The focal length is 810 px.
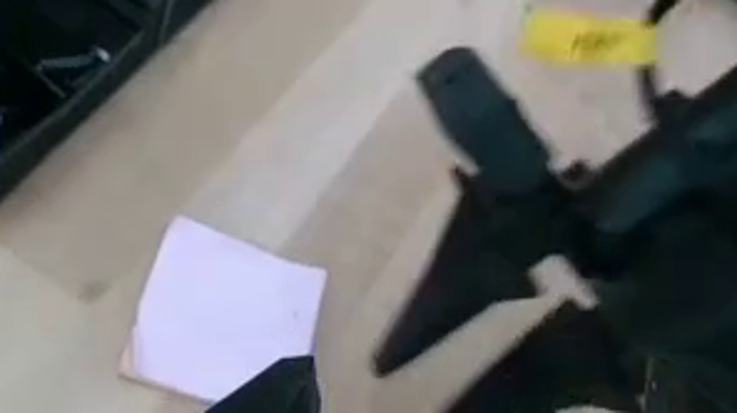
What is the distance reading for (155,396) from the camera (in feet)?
1.069

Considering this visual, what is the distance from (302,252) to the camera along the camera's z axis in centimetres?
38.5

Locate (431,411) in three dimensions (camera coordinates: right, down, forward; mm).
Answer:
(30, 95, 369)

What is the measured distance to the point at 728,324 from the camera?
0.220m

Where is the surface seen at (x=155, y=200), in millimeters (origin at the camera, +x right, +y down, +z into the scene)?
(-96, -3, 369)

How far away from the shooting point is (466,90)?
0.238 meters

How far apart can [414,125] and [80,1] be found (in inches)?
7.15

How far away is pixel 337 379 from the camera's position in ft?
1.178

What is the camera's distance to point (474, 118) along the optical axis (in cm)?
23.1

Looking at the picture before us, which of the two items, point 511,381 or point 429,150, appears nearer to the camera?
point 511,381

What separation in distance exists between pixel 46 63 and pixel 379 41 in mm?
189

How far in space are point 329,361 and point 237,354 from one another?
42 mm

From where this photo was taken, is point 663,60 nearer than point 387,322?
No

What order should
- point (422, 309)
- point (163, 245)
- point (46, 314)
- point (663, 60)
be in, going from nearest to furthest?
point (422, 309), point (46, 314), point (163, 245), point (663, 60)

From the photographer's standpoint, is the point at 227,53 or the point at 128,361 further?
the point at 227,53

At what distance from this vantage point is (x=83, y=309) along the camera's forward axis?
0.333 m

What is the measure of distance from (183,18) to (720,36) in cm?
42.3

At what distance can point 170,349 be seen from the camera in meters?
0.337

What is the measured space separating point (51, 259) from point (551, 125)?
30.1cm

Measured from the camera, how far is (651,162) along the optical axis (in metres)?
0.258

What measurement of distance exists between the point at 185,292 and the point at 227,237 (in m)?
0.034

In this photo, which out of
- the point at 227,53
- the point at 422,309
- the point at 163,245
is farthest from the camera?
the point at 227,53

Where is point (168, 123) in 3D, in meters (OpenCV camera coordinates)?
(-0.096, -0.040, 0.393)
